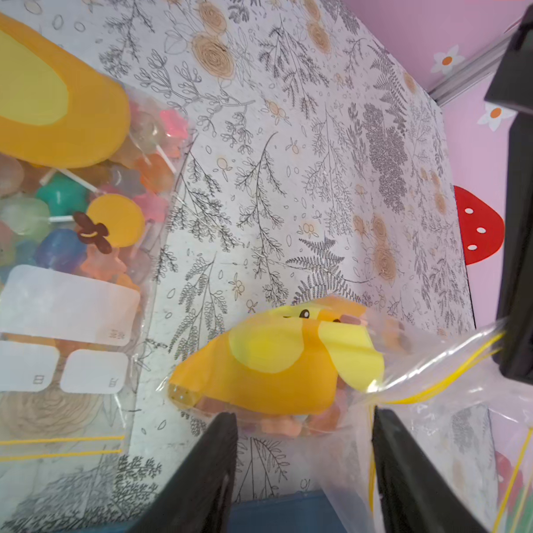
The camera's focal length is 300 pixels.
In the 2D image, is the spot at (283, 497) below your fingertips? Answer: Yes.
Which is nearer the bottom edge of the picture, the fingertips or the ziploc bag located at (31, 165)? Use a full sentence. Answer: The fingertips are nearer the bottom of the picture than the ziploc bag located at (31, 165).
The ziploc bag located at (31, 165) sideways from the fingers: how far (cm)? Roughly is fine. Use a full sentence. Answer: Taken left-right from the claw, the ziploc bag located at (31, 165) is located 13 cm to the left.
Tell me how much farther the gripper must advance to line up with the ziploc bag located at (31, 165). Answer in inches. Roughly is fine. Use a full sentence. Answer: Projected onto the approach axis, the distance from the fingertips to the ziploc bag located at (31, 165) comes to 3 in.
